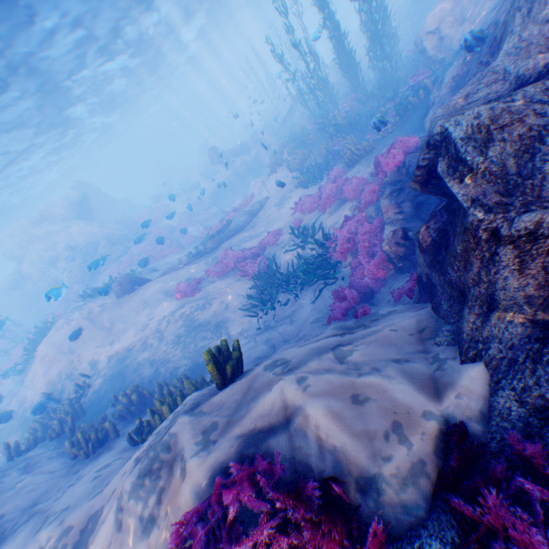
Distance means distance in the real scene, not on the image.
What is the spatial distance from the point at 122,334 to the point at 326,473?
12557 millimetres

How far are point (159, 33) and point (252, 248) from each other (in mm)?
23751

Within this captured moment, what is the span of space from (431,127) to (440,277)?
2256 millimetres

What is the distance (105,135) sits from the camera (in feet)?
137

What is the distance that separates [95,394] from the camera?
10.7m

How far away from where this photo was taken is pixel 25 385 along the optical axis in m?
14.7

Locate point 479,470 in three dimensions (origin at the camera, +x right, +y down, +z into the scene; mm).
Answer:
(1607, 1533, 2146)

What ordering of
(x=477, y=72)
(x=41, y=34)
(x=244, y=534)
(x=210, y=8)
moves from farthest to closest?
(x=210, y=8)
(x=41, y=34)
(x=477, y=72)
(x=244, y=534)

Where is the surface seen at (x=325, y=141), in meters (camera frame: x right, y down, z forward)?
(3.15, -8.24, 16.95)

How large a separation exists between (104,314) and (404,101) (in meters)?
17.3

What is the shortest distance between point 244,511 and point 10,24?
18539 millimetres

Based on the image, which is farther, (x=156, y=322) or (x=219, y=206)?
(x=219, y=206)

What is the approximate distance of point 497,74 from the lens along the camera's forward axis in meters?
4.34

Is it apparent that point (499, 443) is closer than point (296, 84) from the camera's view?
Yes

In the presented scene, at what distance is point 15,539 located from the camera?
4504mm

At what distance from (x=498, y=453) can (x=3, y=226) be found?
60987 millimetres

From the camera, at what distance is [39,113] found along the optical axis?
19.8 meters

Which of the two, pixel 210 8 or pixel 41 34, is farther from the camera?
pixel 210 8

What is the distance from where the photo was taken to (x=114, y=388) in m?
10.4

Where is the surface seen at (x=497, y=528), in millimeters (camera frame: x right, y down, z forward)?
(1453, 1654, 1785)

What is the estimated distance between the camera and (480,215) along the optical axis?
9.34 ft

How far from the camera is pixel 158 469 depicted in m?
3.20

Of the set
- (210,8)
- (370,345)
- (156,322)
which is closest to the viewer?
(370,345)
